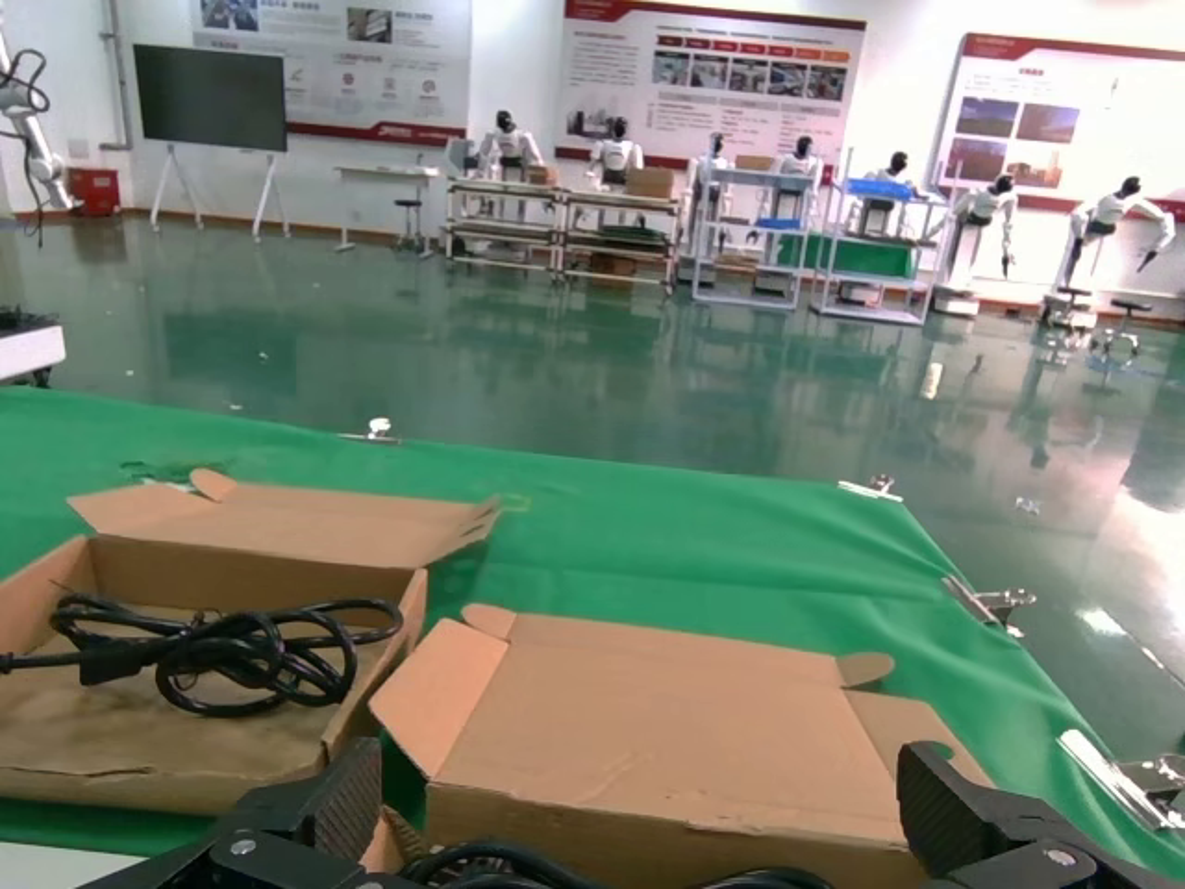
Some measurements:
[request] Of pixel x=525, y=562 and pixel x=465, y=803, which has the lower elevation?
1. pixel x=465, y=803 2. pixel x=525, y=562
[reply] 2
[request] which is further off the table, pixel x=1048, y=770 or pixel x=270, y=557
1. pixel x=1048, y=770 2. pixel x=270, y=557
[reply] 2
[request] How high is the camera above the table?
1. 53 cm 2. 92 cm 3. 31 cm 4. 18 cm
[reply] 3
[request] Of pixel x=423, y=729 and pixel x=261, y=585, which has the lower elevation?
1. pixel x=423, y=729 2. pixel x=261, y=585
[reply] 2
